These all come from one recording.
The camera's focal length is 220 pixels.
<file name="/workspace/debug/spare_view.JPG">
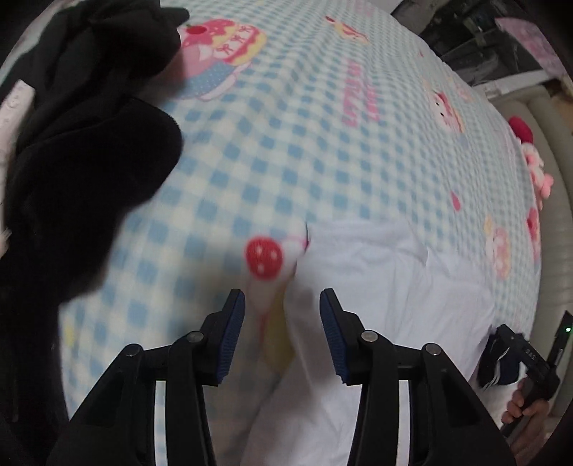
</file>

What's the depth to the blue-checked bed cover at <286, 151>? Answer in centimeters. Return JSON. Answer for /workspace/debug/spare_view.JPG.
{"value_cm": 15.7}
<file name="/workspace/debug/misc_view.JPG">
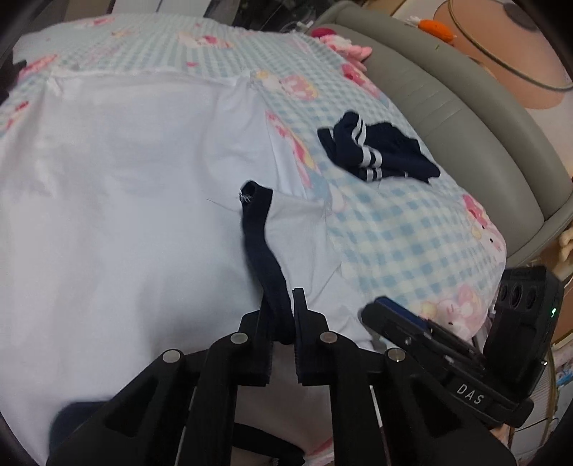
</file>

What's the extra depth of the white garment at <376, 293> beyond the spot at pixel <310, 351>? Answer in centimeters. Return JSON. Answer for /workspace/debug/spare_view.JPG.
{"value_cm": 3.2}
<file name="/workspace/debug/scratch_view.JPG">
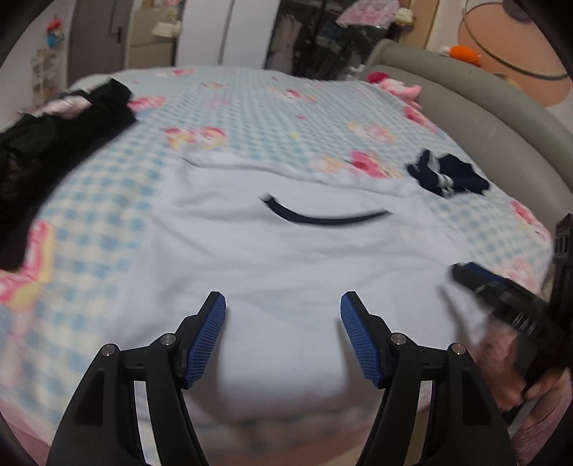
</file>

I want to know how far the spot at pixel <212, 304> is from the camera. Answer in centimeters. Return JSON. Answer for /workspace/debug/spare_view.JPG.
{"value_cm": 11.6}
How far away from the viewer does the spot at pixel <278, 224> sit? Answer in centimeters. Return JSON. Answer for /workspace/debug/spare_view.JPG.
{"value_cm": 14.3}
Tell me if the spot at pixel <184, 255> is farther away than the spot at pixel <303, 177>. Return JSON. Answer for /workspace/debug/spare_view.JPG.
{"value": false}
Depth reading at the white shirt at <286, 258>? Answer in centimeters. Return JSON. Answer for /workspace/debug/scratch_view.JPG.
{"value_cm": 18.1}
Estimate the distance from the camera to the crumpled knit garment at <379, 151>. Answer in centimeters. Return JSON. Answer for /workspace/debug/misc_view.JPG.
{"value_cm": 29.4}
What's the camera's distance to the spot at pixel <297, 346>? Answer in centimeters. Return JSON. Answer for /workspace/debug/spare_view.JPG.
{"value_cm": 12.8}
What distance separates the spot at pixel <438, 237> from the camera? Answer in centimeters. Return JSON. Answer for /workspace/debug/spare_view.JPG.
{"value_cm": 21.2}
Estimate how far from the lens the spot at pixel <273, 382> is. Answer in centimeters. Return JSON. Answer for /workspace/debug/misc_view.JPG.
{"value_cm": 11.1}
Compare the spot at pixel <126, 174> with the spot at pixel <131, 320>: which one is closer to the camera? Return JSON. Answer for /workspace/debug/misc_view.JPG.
{"value": "spot at pixel <131, 320>"}
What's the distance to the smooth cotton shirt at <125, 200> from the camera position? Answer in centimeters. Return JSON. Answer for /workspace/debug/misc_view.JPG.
{"value_cm": 12.6}
